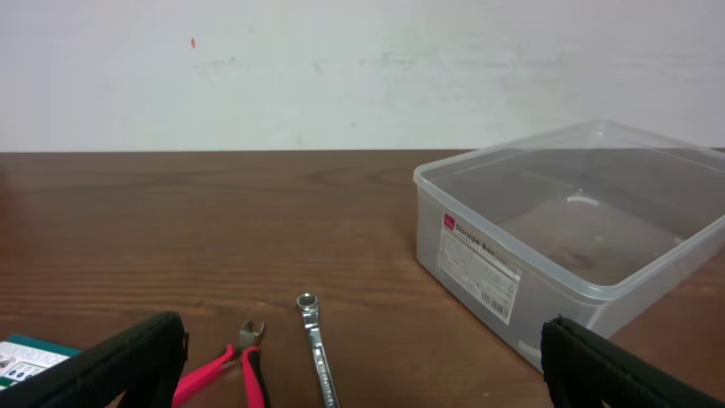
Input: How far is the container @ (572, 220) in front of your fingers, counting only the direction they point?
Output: around 324 mm
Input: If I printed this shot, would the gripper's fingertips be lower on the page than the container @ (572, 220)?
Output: yes
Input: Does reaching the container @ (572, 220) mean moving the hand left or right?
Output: right
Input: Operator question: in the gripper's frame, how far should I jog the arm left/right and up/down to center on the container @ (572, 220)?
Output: 254 mm to the right, then 143 mm down
